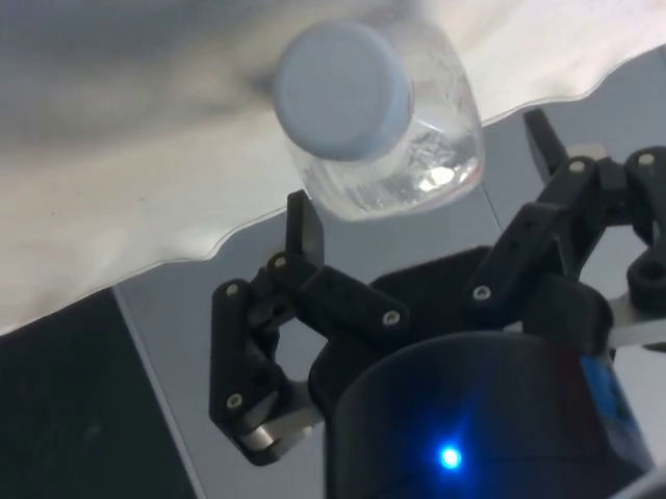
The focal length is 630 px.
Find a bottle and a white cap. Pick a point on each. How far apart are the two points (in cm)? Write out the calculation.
Bottle: at (373, 101), depth ≈ 14.6 cm
White cap: at (343, 87), depth ≈ 14.7 cm
Difference in the image plane ≈ 0.8 cm
Depth difference = 14.7 - 14.6 = 0.1 cm
Distance = √(difference in the image plane² + depth difference²) = √(0.8² + 0.1²) = 0.8 cm
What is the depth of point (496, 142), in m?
1.18
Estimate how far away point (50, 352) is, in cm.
110.5
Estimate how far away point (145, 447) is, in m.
1.24
